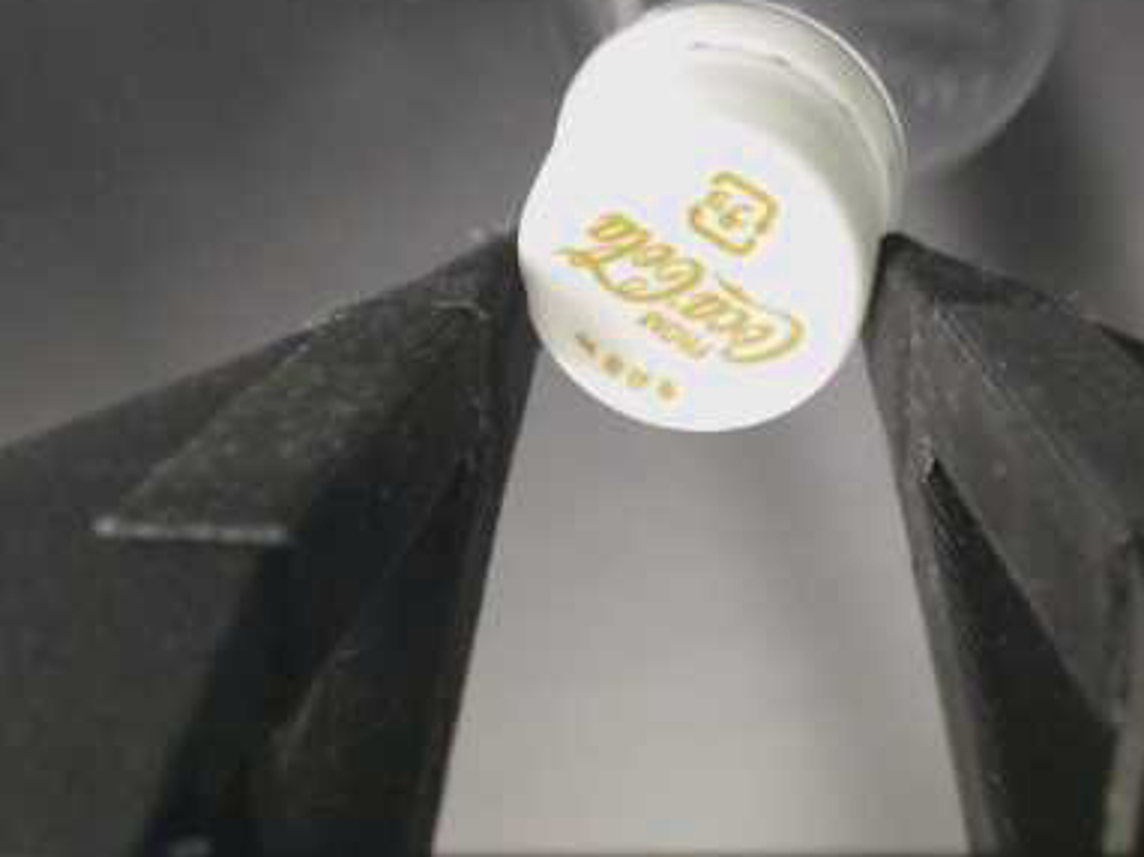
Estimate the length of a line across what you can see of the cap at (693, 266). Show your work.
Actual size: about 3.6 cm
Edges: (651, 423), (765, 0)
Size in the image = sqrt((765 - 651)^2 + (423 - 0)^2) = 438 px
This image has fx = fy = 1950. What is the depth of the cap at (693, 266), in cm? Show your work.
Depth = focal length * actual size / size in the image = 1950 * 3.6 / 438 = 16.0 cm
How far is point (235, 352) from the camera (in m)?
0.391
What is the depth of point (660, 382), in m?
0.157
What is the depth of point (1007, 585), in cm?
12.6
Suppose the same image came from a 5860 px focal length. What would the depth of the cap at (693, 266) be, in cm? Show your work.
Depth = focal length * actual size / size in the image = 5860 * 3.6 / 438 = 48.2 cm
